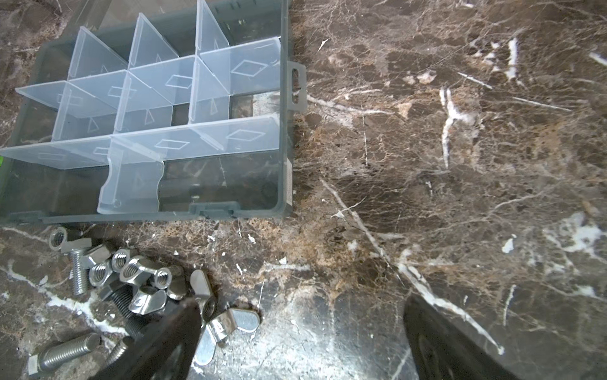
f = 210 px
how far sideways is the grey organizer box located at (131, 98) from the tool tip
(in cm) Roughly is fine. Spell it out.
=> Left by sixteen centimetres
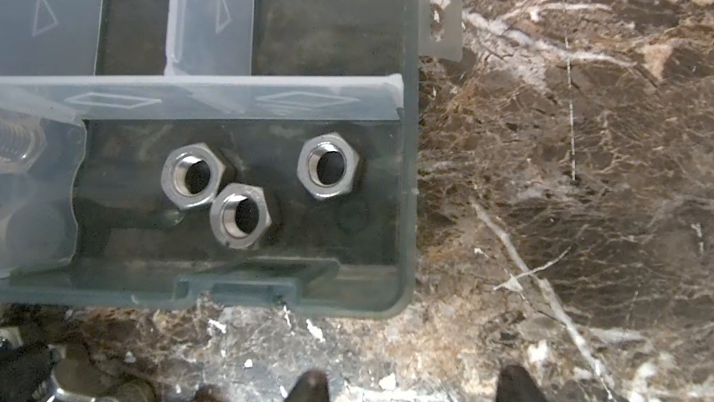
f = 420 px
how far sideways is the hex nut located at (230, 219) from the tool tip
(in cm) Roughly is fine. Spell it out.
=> Left by seven centimetres
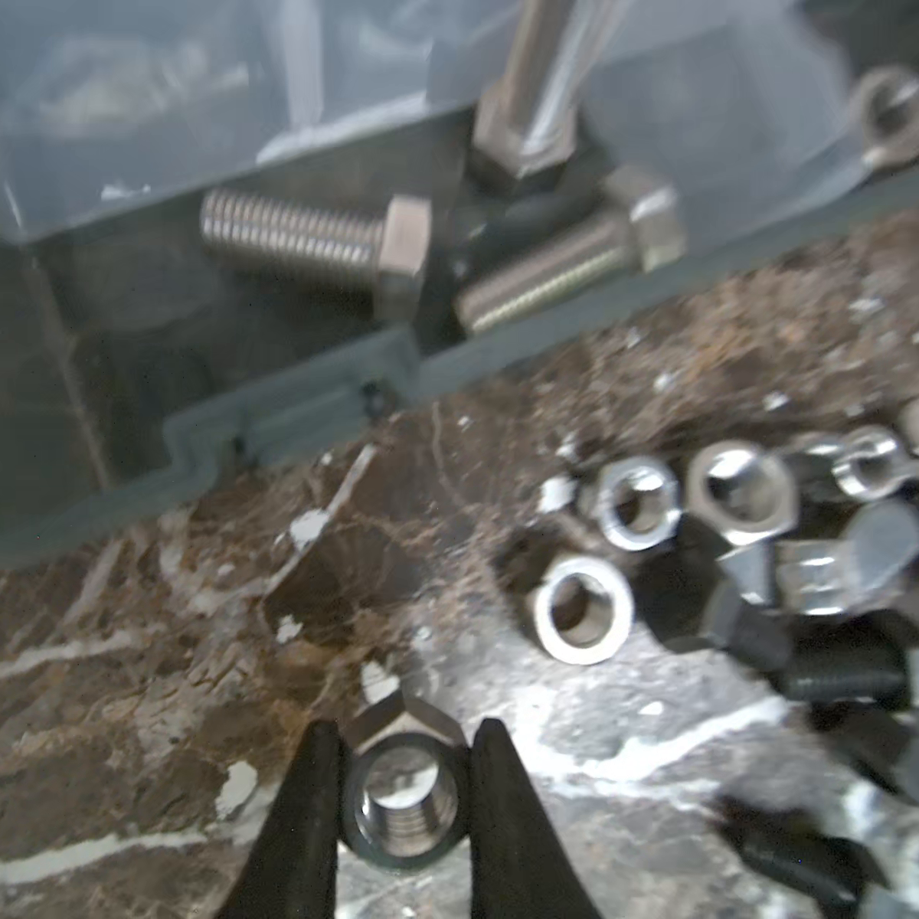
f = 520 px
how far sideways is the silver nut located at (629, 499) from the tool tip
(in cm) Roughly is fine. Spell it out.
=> Right by six centimetres
